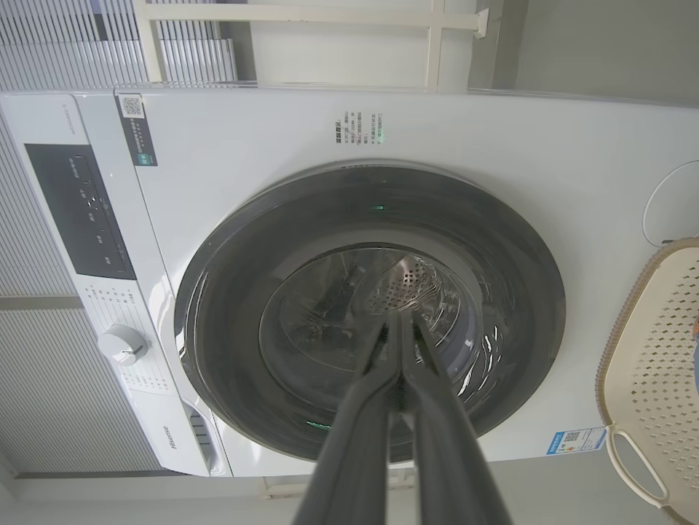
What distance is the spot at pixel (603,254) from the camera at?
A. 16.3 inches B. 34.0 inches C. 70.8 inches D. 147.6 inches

A. 16.3 inches

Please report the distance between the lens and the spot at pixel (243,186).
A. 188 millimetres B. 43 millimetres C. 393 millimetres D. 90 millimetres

C. 393 millimetres

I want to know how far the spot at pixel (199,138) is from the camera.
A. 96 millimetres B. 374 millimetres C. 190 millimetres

B. 374 millimetres

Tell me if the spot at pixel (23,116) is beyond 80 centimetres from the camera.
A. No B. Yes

A. No

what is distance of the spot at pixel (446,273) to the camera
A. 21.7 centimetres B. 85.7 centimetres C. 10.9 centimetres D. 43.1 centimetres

D. 43.1 centimetres

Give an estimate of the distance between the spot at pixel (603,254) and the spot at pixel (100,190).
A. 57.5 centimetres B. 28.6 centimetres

A. 57.5 centimetres

